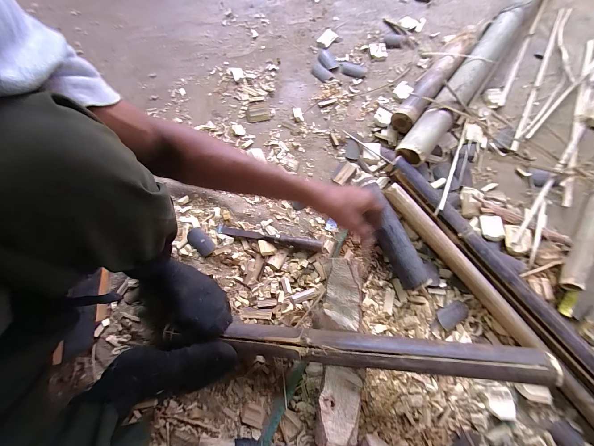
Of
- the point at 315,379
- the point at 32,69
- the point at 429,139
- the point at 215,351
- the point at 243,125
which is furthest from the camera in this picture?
the point at 243,125

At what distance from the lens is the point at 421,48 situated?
748mm

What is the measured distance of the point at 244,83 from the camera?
698 mm

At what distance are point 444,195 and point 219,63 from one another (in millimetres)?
698

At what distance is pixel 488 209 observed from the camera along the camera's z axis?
592 millimetres

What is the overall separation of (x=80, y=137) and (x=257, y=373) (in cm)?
49.4

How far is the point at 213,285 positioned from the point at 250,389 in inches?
8.56

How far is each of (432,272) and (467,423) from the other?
284 mm

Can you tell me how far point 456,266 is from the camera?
53.0cm

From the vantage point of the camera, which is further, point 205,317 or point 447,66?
point 447,66

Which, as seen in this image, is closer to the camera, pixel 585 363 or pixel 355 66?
pixel 585 363

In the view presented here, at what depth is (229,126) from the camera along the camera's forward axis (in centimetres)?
66.2

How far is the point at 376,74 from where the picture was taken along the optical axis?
0.722m

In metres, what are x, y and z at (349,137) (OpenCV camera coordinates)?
(0.138, -0.223, 0.655)

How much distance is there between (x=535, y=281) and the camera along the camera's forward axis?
54.8 centimetres

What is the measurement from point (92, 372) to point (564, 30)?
152.6 centimetres

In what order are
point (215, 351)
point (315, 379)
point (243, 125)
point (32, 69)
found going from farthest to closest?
point (243, 125)
point (315, 379)
point (215, 351)
point (32, 69)

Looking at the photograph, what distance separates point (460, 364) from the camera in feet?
1.298

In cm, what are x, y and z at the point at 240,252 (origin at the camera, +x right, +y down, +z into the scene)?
(-12.9, 6.7, 56.9)

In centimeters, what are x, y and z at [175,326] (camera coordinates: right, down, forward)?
(-23.4, 19.8, 48.3)

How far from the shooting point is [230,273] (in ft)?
1.830

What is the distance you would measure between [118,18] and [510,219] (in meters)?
1.205
